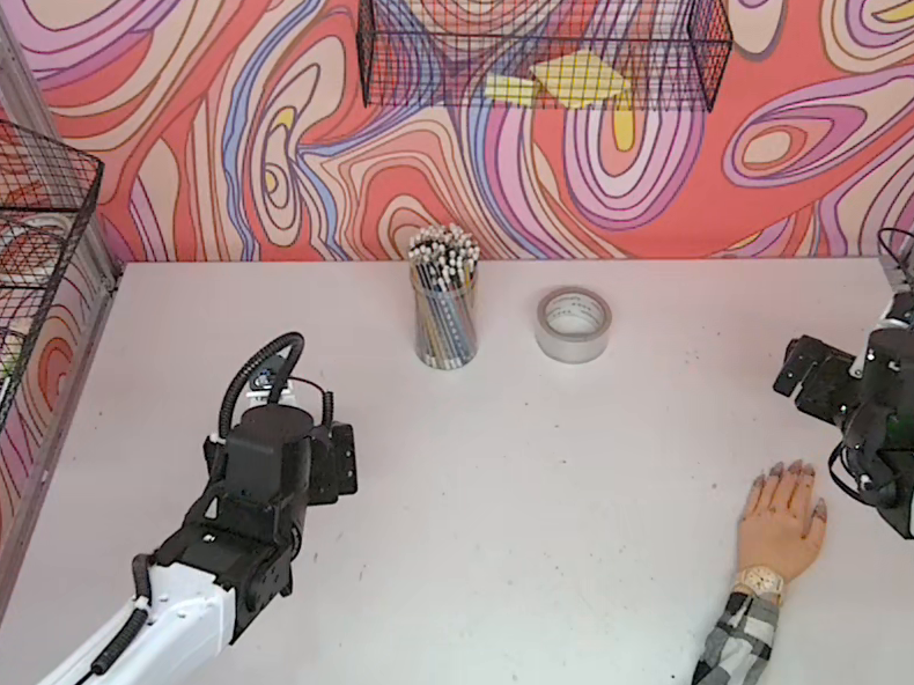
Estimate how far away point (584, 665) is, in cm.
87.1
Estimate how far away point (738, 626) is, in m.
0.84
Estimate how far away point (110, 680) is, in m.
0.49
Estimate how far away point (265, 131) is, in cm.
110.3
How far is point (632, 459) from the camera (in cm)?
101.8
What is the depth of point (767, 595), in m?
0.87
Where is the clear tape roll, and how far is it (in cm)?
(570, 323), 115.1 cm
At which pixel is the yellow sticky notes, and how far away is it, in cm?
(573, 79), 93.2 cm
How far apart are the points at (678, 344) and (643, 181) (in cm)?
23.0
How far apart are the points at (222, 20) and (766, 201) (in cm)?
75.7
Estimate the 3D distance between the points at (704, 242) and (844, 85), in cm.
28.9
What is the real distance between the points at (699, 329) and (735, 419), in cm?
14.9
